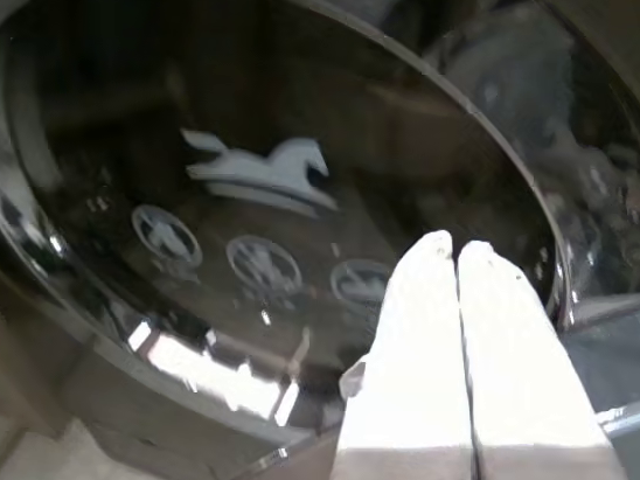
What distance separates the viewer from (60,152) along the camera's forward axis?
1.646ft

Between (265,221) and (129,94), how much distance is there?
10.9cm

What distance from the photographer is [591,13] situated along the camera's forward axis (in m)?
0.309

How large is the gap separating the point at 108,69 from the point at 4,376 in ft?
1.843

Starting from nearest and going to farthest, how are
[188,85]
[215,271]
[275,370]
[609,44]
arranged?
[609,44] → [188,85] → [215,271] → [275,370]

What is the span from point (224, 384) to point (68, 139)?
0.265 meters

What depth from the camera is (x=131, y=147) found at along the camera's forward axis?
477 mm

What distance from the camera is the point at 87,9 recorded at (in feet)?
1.316

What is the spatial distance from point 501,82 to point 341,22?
3.04 inches

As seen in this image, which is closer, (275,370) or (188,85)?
(188,85)

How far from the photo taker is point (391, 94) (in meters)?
0.379

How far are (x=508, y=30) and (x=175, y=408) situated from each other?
0.527 meters

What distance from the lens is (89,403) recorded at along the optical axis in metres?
0.835

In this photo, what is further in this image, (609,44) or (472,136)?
(472,136)

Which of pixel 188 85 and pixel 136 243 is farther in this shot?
pixel 136 243

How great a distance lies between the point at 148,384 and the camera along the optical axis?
0.702 meters

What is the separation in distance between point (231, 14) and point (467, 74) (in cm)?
11.4

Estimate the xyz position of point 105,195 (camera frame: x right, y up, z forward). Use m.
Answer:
(-0.141, 0.028, 0.522)

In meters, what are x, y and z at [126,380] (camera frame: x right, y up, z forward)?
(-0.183, -0.133, 0.727)

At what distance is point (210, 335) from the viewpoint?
623 millimetres

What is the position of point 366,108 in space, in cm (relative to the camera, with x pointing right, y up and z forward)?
(2.3, 6.6, 39.3)

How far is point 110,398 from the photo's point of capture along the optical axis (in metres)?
0.796

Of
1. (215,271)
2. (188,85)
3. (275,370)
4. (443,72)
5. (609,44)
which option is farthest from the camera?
(275,370)
